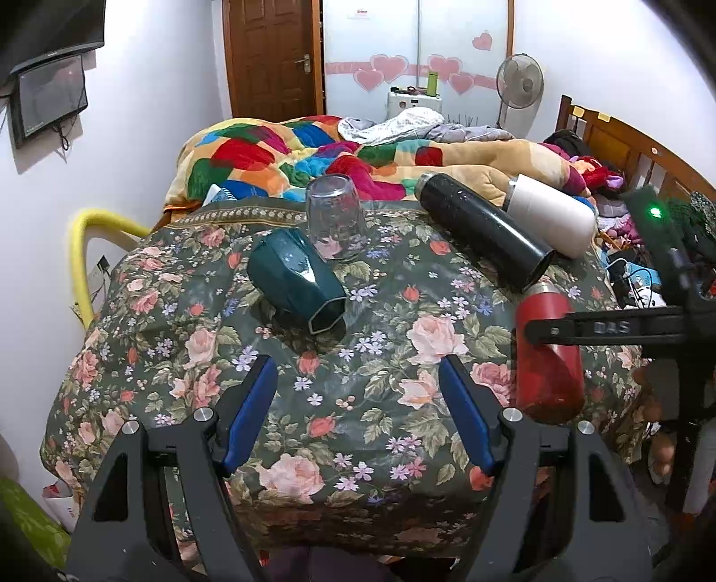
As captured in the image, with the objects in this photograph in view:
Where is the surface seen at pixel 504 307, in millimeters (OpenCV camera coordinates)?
(154, 20, 264)

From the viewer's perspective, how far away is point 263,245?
0.790ft

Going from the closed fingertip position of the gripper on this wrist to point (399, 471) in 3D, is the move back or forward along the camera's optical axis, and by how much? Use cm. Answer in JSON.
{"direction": "forward", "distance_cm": 3.6}

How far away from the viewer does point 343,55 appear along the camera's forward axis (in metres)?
1.459

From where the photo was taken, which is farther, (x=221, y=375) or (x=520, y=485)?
(x=221, y=375)

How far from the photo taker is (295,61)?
1835 mm

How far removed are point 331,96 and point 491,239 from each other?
2008 mm

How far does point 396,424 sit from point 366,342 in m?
0.080

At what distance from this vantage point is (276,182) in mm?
601

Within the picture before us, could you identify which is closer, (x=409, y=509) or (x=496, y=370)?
(x=409, y=509)

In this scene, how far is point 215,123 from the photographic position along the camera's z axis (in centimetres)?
197.4

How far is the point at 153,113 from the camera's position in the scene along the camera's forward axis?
1054 mm

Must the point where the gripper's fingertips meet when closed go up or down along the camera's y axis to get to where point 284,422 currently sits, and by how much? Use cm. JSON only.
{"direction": "down", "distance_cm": 7.1}

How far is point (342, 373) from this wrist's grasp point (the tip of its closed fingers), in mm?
103

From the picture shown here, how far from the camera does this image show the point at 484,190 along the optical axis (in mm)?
612

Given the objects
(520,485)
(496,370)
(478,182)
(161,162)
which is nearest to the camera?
(520,485)

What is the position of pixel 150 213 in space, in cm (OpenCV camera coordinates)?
(-120.2, -43.1, 121.2)

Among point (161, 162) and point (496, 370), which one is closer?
point (496, 370)

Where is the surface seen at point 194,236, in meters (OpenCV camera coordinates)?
(-0.354, -0.113, 0.513)

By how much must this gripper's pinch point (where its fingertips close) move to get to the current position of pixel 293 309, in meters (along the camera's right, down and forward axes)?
(-0.053, -0.017, 0.093)

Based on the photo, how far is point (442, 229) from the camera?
0.352 metres

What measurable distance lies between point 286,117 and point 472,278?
105.62 inches

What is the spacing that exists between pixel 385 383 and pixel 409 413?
33 mm

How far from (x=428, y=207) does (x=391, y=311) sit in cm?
16.7

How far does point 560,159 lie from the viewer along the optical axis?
59.6 centimetres

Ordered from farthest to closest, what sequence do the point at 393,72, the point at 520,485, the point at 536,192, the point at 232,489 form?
the point at 393,72 > the point at 536,192 > the point at 232,489 > the point at 520,485

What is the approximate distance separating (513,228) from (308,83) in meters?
2.622
